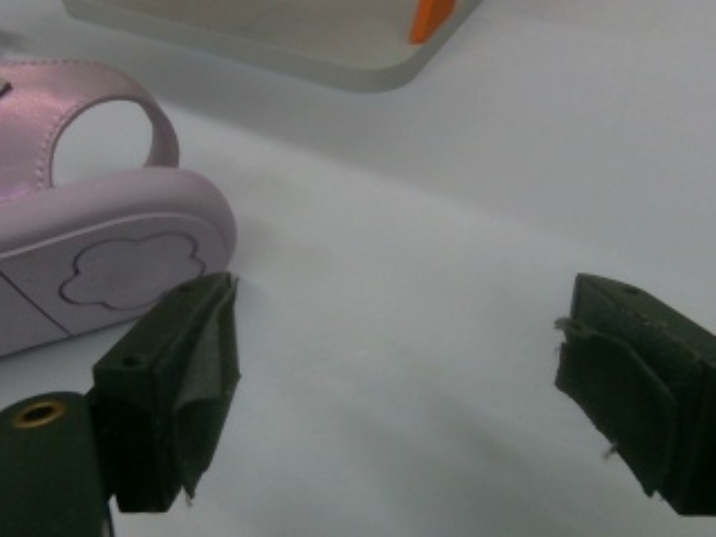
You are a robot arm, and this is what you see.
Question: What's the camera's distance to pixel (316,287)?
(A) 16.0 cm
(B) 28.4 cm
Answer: (A) 16.0 cm

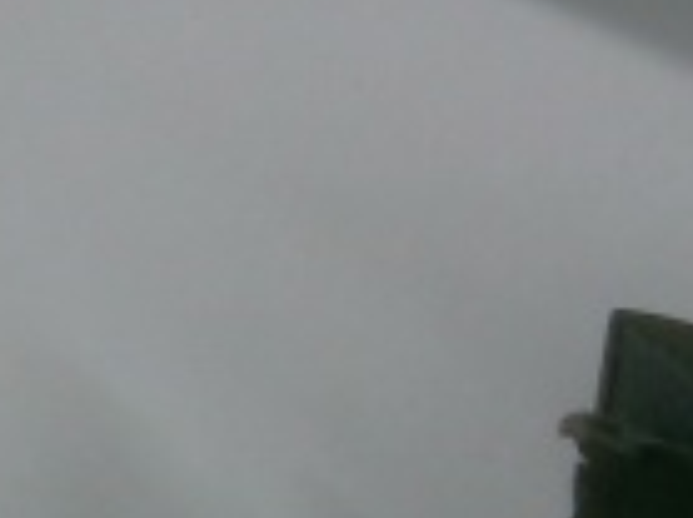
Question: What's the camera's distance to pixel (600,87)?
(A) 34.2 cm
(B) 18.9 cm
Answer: (B) 18.9 cm

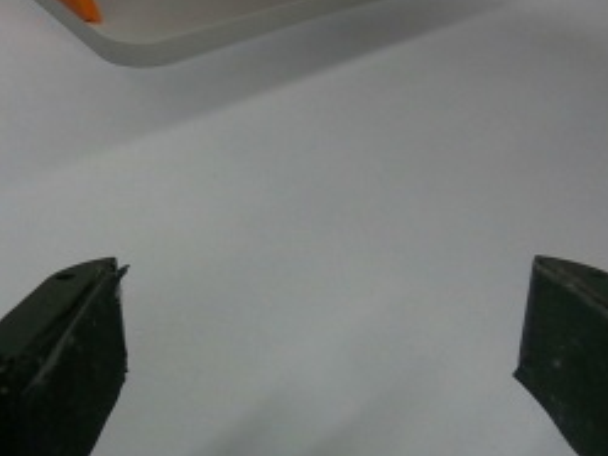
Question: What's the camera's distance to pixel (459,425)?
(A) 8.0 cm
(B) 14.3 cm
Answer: (B) 14.3 cm

